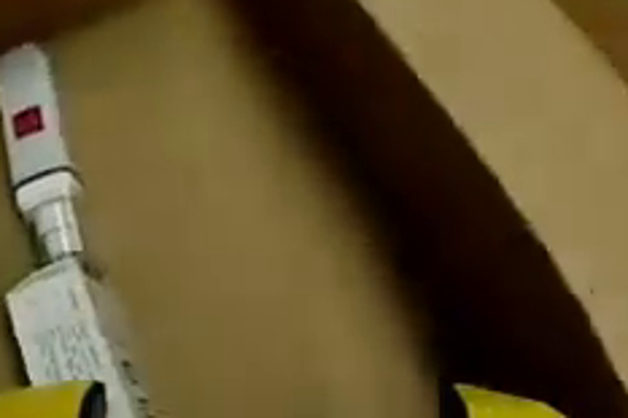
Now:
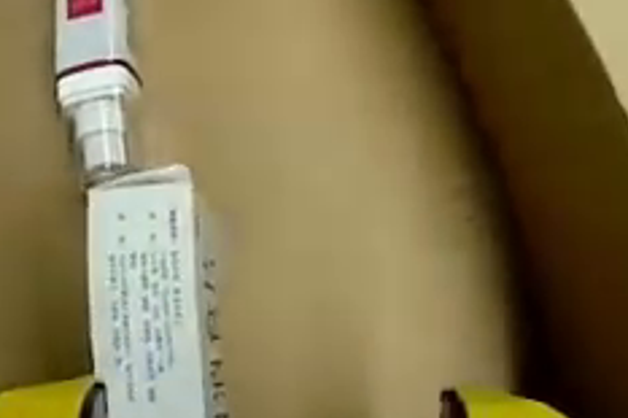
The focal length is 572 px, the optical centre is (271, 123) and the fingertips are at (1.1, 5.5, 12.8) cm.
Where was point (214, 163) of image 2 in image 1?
[149, 245]
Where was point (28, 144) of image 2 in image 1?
[0, 247]
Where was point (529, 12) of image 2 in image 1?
[385, 79]
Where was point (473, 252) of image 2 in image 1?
[381, 278]
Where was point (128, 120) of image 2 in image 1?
[79, 216]
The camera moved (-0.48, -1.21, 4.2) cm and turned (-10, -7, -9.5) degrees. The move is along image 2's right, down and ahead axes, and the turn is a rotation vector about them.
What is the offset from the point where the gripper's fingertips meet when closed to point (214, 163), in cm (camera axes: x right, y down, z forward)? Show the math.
Match in image 1: (149, 245)
Lens distortion: small
Without the rotation = (149, 245) rotated by (10, 7, 9.5) degrees = (212, 127)
Disparity in y = 127 − 163 = -36 px
Pixels from centre = 127 − 123 = 4 px
Depth = (focal length × move down − pixels from centre × move ahead) ÷ disparity = (572 × (-1.21) − 4 × 4.2) ÷ (-36) = (-692.12 − 16.8) ÷ (-36) = -708.92 ÷ (-36) = 19.7 cm
Right of the camera = (x − centre x) × depth ÷ focal length = (214 − 271) × 19.7 ÷ 572 = -2.0 cm
Down from the camera = (y − centre y) × depth ÷ focal length = (163 − 123) × 19.7 ÷ 572 = 1.4 cm
From the fingertips = (right, down, depth) − fingertips = (-2.0, 1.4, 19.7) − (1.1, 5.5, 12.8) = (-3.1, -4.1, 6.9) cm
Between the fingers? no
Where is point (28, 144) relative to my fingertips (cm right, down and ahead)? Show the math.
Match in image 1: (0, 247)
Lens distortion: too large to triangulate
Depth ≈ 16.8 cm
Right of the camera ≈ -7.6 cm
Down from the camera ≈ 0.6 cm
From the fingertips = (right, down, depth) − fingertips = (-7.6, 0.6, 16.8) − (1.1, 5.5, 12.8) = (-8.7, -4.9, 4.0) cm
Between the fingers? no
